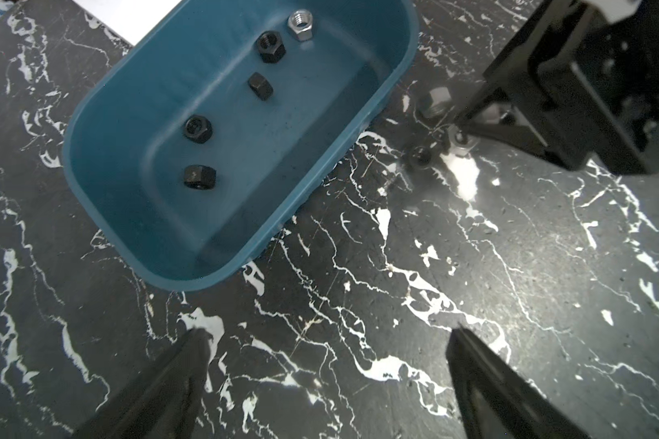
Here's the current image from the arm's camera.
Along the camera's left-right direction, which way would the black nut at pixel (x=271, y=49) have to move to get farther from the large silver nut at pixel (x=434, y=103): right or left?
left
Suppose I rotate this shot 90° clockwise to make it portrait. Will the black nut at pixel (x=271, y=49) sit lower or higher in the frame than the large silver nut at pixel (x=434, y=103)?
higher
